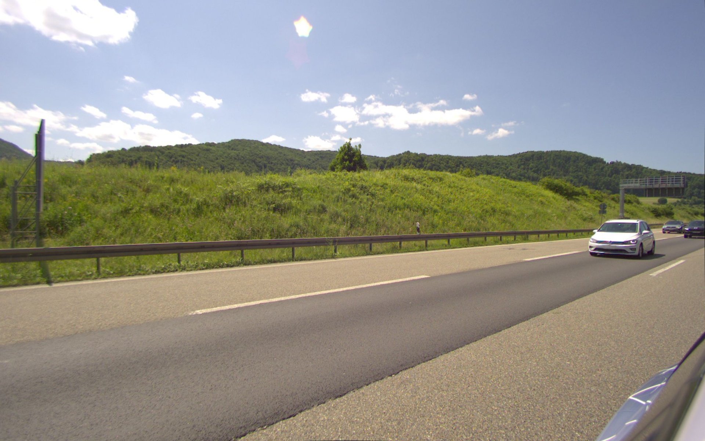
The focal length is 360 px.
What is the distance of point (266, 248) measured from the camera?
42.5 feet

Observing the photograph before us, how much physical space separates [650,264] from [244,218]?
49.6 feet

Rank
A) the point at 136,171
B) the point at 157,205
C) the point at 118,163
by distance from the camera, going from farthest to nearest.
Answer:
the point at 118,163, the point at 136,171, the point at 157,205

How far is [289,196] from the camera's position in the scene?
19.2 metres

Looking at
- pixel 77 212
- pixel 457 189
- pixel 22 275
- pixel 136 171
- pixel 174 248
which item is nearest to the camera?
pixel 22 275

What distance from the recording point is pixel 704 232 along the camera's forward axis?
3298cm

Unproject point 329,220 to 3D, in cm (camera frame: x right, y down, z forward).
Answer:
(-97, 23, 1943)

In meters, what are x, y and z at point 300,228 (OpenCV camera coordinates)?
(-2.28, 0.54, 17.55)

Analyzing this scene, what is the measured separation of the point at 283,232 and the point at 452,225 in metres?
13.4

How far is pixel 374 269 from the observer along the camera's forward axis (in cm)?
1067

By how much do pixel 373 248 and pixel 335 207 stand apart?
4804mm

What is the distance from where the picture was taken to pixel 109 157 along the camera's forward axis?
1760cm

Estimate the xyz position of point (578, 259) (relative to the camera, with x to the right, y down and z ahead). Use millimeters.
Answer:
(8434, 1526, 13318)

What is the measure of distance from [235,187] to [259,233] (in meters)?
3.72

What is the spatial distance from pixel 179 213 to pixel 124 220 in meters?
2.25

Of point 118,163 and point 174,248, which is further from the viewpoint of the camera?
point 118,163

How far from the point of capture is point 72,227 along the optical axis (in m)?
12.2

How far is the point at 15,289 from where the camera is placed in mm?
7567

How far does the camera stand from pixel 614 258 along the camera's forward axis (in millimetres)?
13664

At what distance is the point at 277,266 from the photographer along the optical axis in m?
11.2

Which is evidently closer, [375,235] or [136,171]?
[136,171]

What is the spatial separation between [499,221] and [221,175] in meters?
22.6

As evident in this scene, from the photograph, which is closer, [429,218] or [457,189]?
[429,218]
